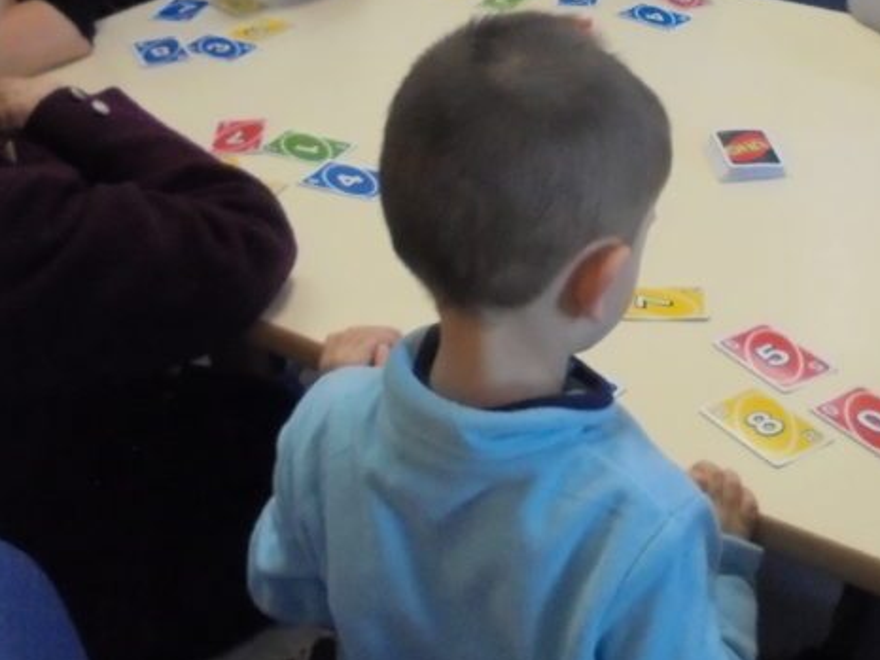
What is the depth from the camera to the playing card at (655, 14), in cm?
212.7
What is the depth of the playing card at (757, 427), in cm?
124.9
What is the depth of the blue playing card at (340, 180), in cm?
167.0
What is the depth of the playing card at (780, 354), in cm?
134.0
